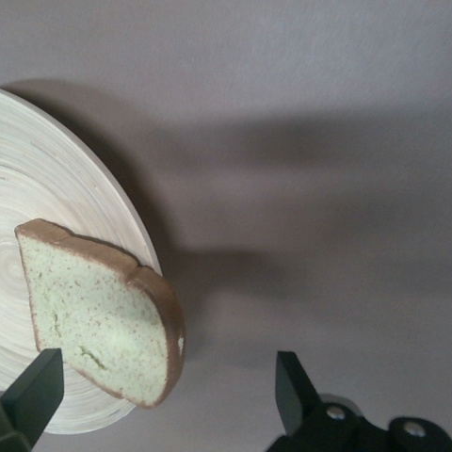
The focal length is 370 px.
what's the side-to-side gap from the fingers to the bread at (x=102, y=306)
a) 2.1 in to the right
b) 2.1 in to the left
b) 2.1 in to the left

how far ahead along the gripper direction is the bread at (x=102, y=306)
a) 1.9 in
b) 1.1 in
c) 3.4 in
c) 3.4 in

